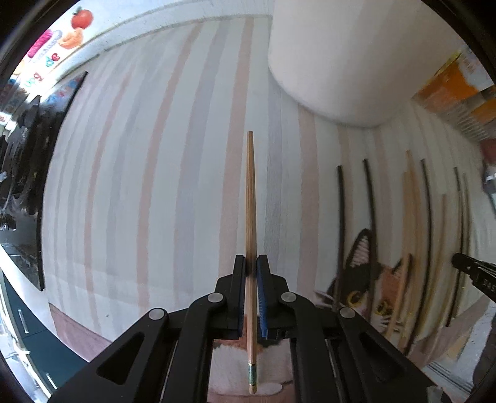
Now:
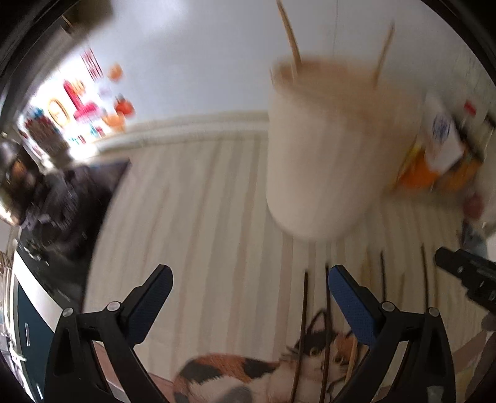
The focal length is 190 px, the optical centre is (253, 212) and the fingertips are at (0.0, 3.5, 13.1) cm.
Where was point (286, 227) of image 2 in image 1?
[303, 97]
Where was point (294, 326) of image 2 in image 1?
[328, 253]
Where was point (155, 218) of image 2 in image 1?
[109, 118]
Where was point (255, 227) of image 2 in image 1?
[254, 101]
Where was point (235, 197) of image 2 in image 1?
[221, 69]
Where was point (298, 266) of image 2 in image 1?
[326, 156]
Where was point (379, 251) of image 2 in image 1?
[420, 159]
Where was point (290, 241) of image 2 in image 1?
[310, 119]
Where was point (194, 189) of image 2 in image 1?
[163, 71]
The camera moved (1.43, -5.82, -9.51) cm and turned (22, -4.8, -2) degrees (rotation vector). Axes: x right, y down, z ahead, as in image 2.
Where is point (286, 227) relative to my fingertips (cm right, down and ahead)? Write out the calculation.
In image 1: (303, 97)
Lens distortion: too large to triangulate
Depth by eye: about 26.1 cm
Right of the camera: about 4.7 cm
Down from the camera: about 2.1 cm
From the fingertips = (right, down, depth) - fingertips = (4.7, 2.1, 26.1) - (0.0, 3.5, 13.1) = (4.7, -1.4, 13.0) cm
Would closing now pinch that exact spot? no
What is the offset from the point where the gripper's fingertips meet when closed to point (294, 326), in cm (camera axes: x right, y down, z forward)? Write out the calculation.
In image 1: (328, 253)
Lens distortion: significant, but it mostly cancels in the depth
Corrected for the turn = (328, 253) rotated by (-22, 4.8, 2) degrees = (360, 349)
Disparity in x = 360 - 294 = 66 px
Pixels from centre = 360 - 253 = 107 px
Depth = (focal length * move right - pixels from centre * move ahead) / disparity = (190 * 1.43 - 107 * (-9.51)) / 66 = (271.7 - (-1017.57)) / 66 = 1289.27 / 66 = 19.5 cm
Right of the camera: about 5.0 cm
Down from the camera: about 13.7 cm
From the fingertips = (right, down, depth) - fingertips = (5.0, 13.7, 19.5) - (0.0, 3.5, 13.1) = (5.0, 10.2, 6.4) cm
Would closing now pinch that exact spot? no
